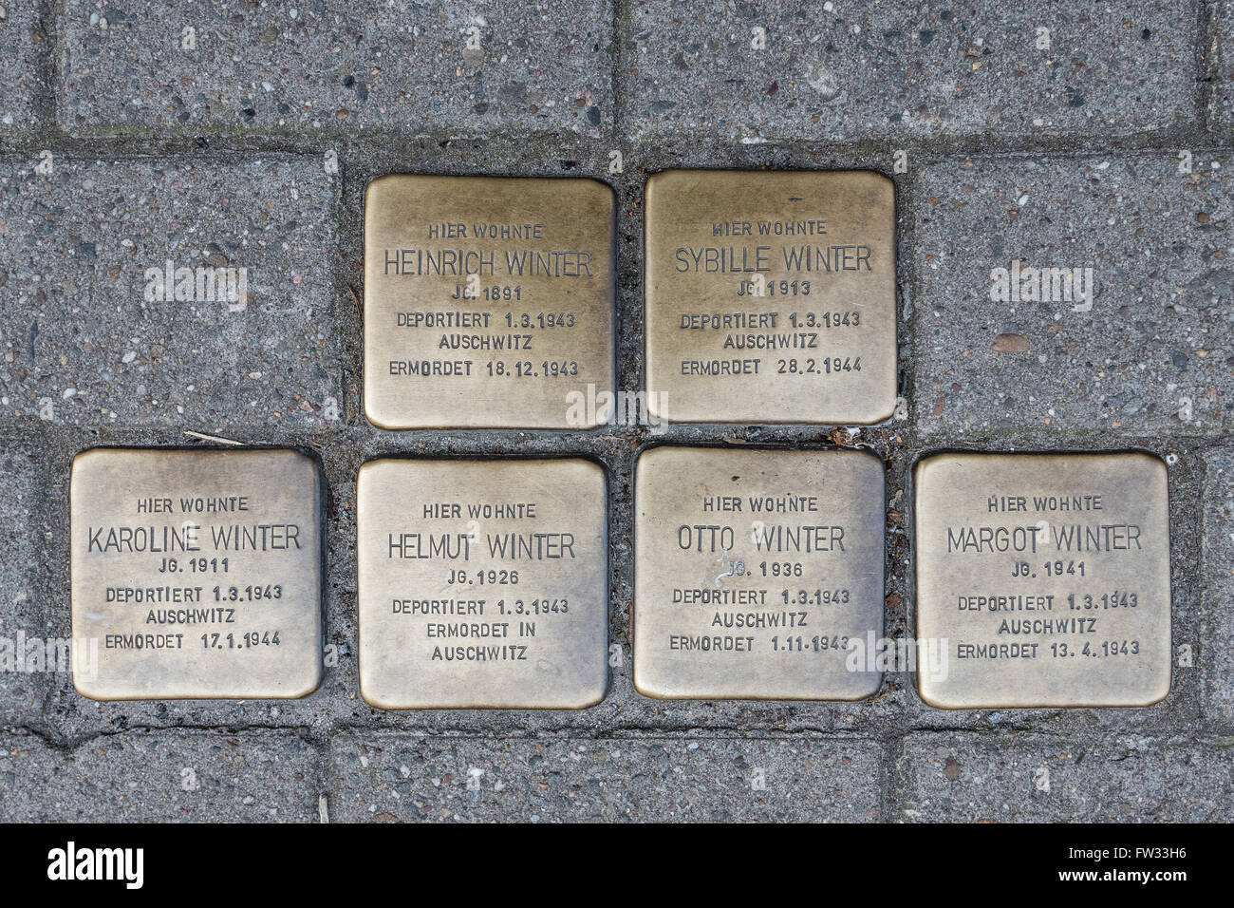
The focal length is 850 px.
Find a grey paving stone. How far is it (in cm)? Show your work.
Location: (601, 777)
Edges: (327, 777), (879, 781)
Apparent size = √((879 − 327)² + (781 − 777)²) = 552 px
Real size ≈ 21.9 cm
Distance = focal length × real size ÷ apparent size = 850 × 21.9 ÷ 552 = 33.7 cm
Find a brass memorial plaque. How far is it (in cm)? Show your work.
Location: (1043, 579)
Edges: (914, 473), (1168, 689)
Apparent size = √((1168 − 914)² + (689 − 473)²) = 333 px
Real size ≈ 12.5 cm
Distance = focal length × real size ÷ apparent size = 850 × 12.5 ÷ 333 = 31.9 cm
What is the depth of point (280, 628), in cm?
32.0
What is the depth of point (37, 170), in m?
0.325
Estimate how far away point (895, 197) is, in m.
0.321
